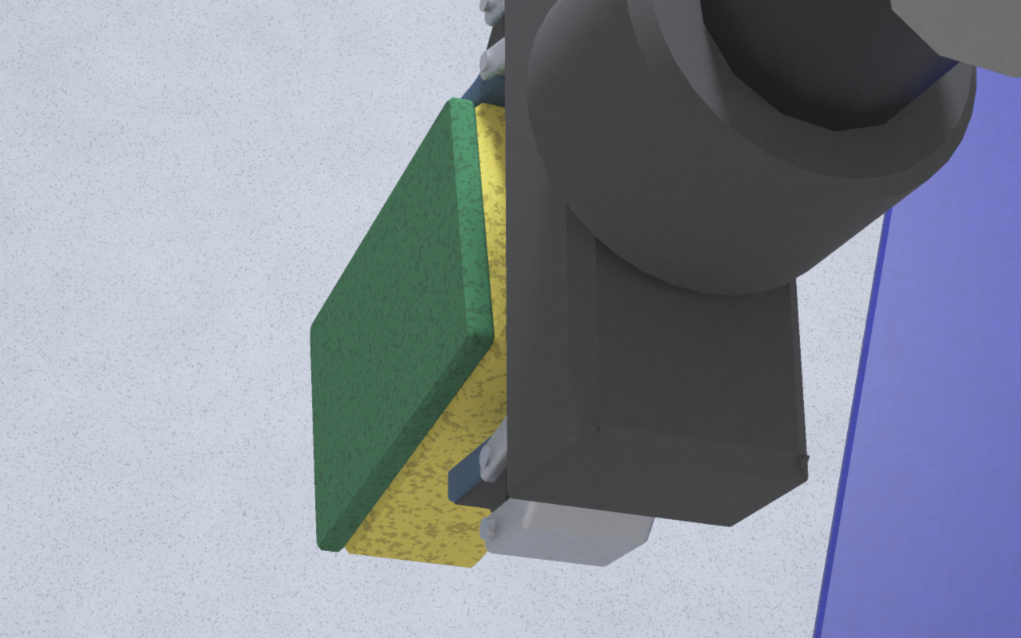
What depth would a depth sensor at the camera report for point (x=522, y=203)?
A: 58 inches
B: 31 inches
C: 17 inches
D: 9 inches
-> C
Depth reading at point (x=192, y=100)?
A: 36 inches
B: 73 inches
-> B
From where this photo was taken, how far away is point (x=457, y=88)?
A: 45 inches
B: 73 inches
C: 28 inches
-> B
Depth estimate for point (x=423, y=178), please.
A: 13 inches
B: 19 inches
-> B
